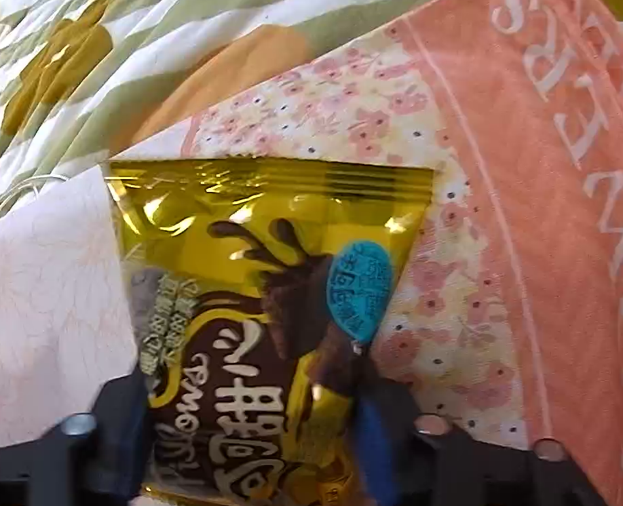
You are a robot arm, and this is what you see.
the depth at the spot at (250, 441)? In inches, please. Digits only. 3.4
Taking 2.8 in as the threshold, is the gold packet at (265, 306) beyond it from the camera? yes
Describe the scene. A shiny snack packet with brown artwork and Chinese lettering is between the dark jaws of a gripper. Beneath and around it are patterned fabrics, including a pink one with large pale letters. Another fabric with green, white and brown shapes lies at the top left.
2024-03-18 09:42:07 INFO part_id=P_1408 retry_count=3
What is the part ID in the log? The part ID is P_1408.
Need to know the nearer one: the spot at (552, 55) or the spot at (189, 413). spot at (189, 413)
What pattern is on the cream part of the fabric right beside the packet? Small pink flowers
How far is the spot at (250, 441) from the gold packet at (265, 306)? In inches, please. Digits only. 1.2
